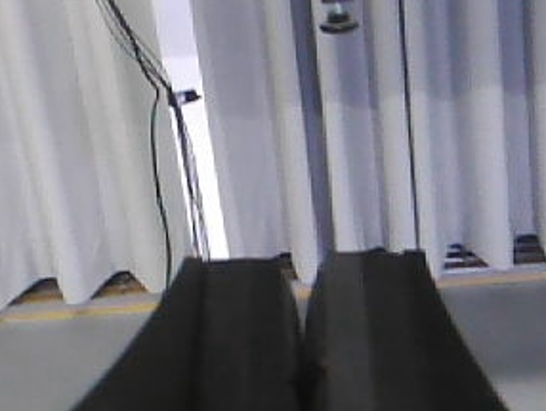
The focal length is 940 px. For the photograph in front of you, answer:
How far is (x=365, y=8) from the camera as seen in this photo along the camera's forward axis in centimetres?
153.7

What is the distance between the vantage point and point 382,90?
5.236ft

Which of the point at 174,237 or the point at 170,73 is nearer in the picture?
the point at 170,73

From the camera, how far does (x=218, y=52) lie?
160.7 cm

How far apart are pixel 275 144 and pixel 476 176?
363mm

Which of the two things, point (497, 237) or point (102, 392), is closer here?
point (102, 392)

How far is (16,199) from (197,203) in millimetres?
706

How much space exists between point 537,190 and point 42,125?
2.914ft

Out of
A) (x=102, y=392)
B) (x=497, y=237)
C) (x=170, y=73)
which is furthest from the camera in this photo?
(x=497, y=237)

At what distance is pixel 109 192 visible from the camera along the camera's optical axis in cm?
176.3

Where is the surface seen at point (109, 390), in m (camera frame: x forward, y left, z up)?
(0.089, 0.015, -0.016)

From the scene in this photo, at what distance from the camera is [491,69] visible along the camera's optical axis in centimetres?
157.2

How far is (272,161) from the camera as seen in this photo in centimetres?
171.3

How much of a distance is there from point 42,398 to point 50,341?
162 mm

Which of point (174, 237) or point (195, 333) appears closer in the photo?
point (195, 333)

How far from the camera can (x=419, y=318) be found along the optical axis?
0.102 m

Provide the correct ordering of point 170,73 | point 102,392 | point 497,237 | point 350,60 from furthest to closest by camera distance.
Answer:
point 497,237
point 350,60
point 170,73
point 102,392

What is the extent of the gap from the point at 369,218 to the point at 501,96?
1.082ft

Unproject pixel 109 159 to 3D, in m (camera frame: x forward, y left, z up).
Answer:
(1.720, 0.295, 0.084)

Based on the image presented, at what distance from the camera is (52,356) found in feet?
5.646

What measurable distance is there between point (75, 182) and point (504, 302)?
80.0 cm

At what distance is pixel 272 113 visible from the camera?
1.653 metres

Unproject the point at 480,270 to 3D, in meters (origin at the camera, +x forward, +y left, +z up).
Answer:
(1.766, -0.385, -0.119)
